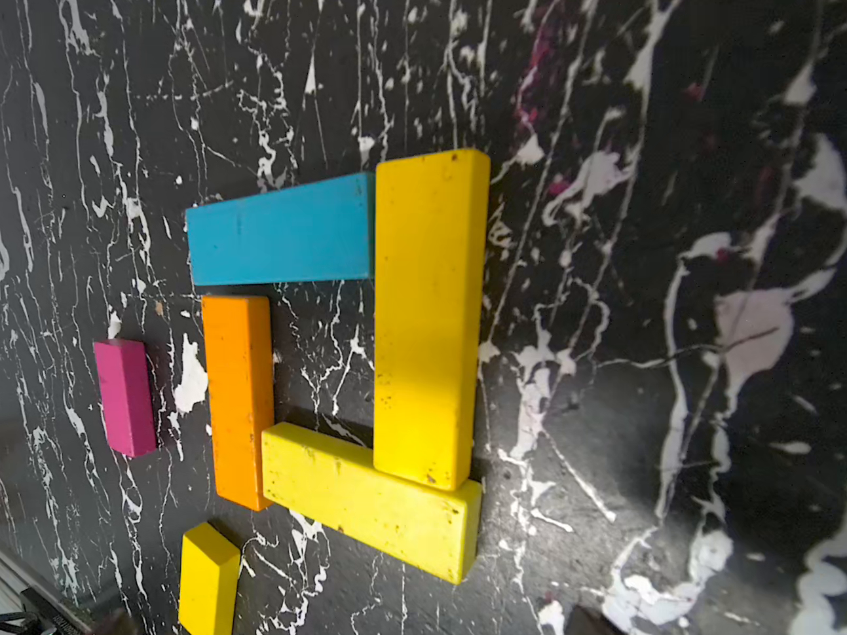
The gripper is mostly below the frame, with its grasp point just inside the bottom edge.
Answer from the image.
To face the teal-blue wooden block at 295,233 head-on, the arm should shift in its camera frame up.
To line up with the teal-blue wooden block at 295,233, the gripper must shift left.
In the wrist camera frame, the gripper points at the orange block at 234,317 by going up.
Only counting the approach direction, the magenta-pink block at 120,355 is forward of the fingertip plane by 153 mm.
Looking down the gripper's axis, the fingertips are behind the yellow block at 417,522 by 47 mm.
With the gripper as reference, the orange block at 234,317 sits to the left.
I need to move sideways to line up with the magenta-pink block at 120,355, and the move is 129 mm to the left.
